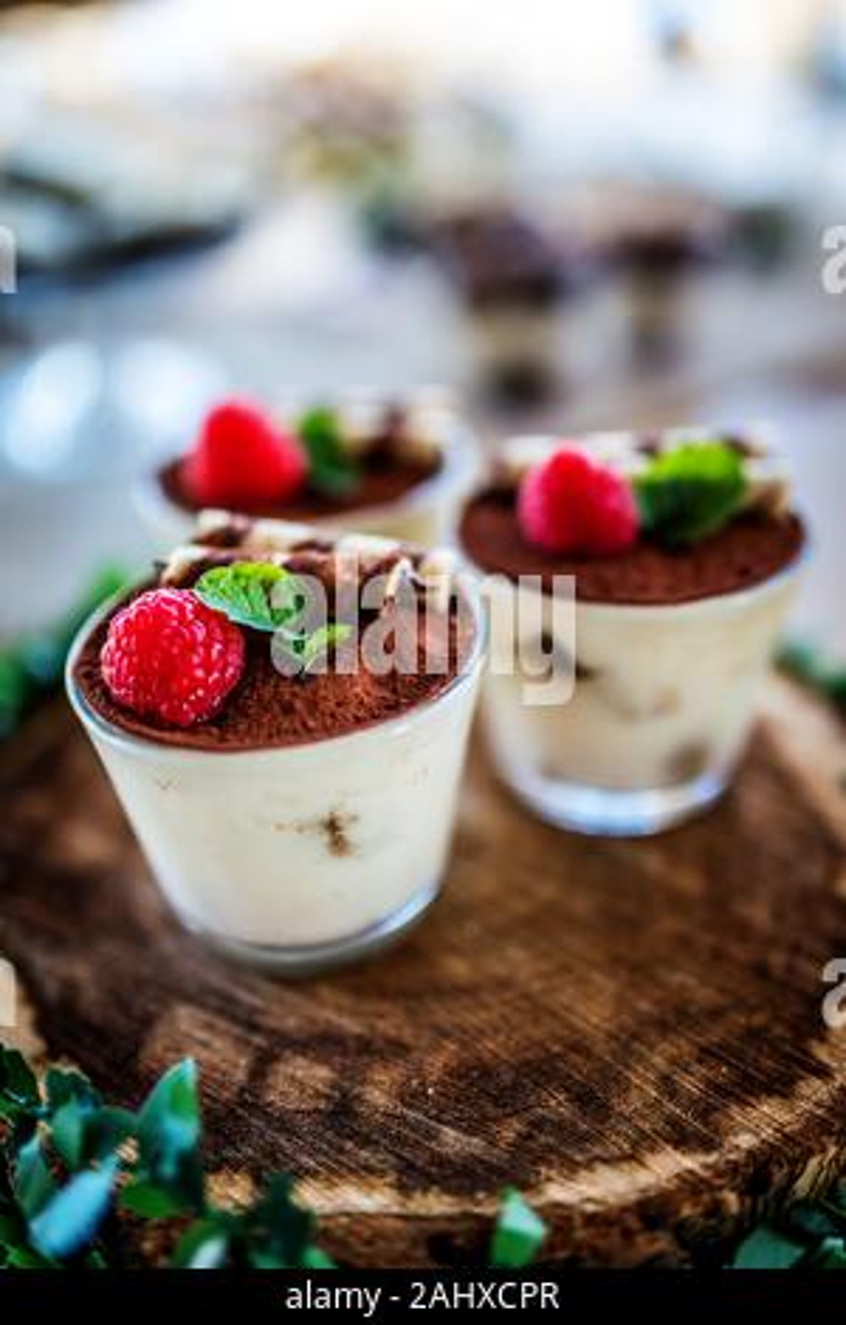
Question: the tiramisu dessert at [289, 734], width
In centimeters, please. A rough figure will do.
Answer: I'd estimate 6 cm.

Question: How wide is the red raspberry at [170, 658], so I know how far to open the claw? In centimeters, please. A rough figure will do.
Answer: Around 2 cm across.

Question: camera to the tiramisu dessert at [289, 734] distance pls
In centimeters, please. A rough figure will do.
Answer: Estimated at 33 cm.

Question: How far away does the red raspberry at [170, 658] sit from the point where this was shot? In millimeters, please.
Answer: 329 mm.

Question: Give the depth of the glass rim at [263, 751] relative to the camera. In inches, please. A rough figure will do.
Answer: That's 13 in.

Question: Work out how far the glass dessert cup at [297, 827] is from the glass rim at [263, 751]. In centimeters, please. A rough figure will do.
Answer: approx 2 cm

